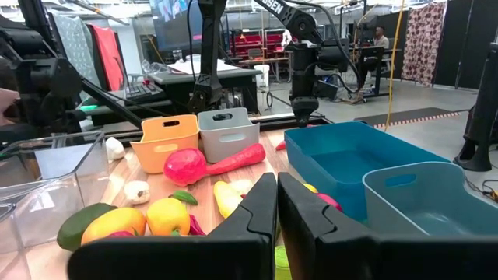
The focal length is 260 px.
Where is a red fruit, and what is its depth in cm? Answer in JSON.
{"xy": [185, 164], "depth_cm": 47.2}
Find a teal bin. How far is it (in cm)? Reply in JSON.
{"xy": [338, 151], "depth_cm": 60.1}
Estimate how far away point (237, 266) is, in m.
0.04
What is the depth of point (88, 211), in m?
0.34
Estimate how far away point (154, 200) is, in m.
0.45
